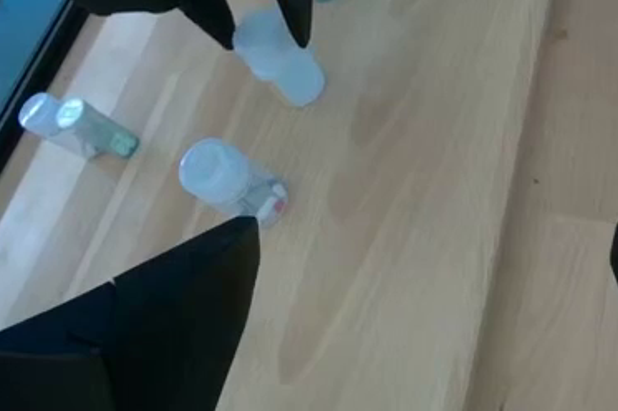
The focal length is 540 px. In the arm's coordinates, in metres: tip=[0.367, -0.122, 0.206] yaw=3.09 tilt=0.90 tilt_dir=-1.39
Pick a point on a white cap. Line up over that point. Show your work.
White cap: pixel (212, 166)
Where the gripper would land: (514, 382)
Offset right in the picture ≈ -0.134 m
Offset up in the picture ≈ 0.096 m
Picture right, in the arm's axes = (cos(yaw), sin(yaw)) = (cos(3.09), sin(3.09)) = (-0.999, 0.052)
Picture up, in the arm's axes = (-sin(yaw), cos(yaw)) = (-0.052, -0.999)
Move = offset right × picture right + offset up × picture up = -0.134 × (-0.999, 0.052) + 0.096 × (-0.052, -0.999) = (0.129, -0.103) m
New position = tip + move = (0.367, -0.122) + (0.129, -0.103) = (0.496, -0.225) m
Length of the move = √(0.129² + (-0.103)²) = 0.165 m
Lined up to begin with (within 0.02 m)? 0.165 ≥ 0.02, so no
